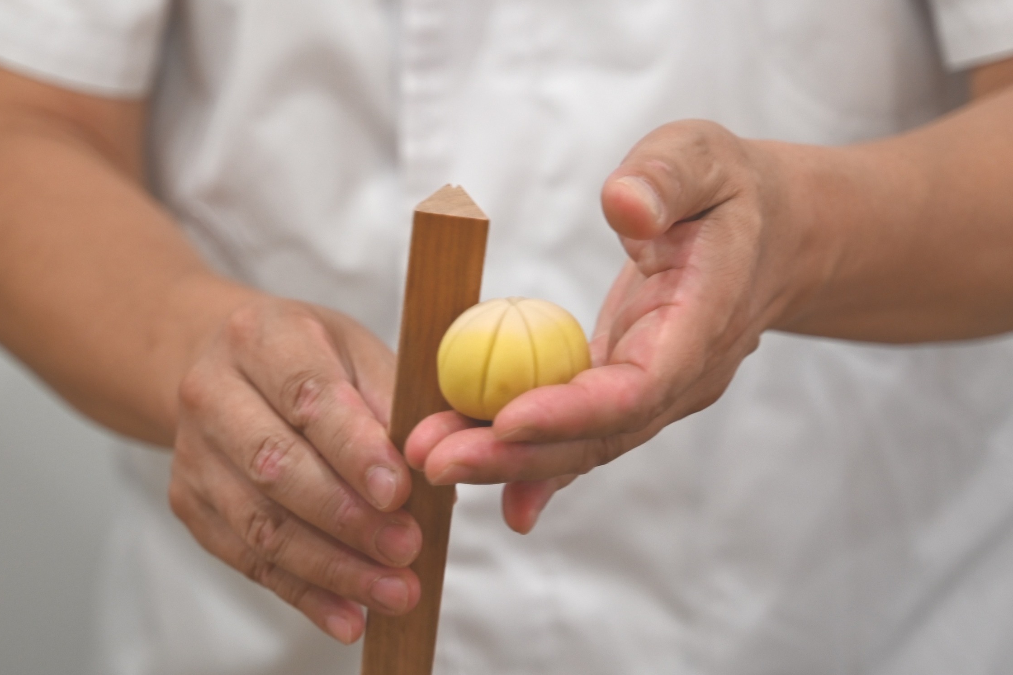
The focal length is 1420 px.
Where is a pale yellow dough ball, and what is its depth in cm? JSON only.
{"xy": [508, 353], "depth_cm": 37.9}
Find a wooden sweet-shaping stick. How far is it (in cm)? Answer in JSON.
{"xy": [431, 505], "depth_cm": 42.0}
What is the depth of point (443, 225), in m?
0.39
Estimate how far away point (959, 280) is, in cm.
50.6
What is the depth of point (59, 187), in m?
0.55
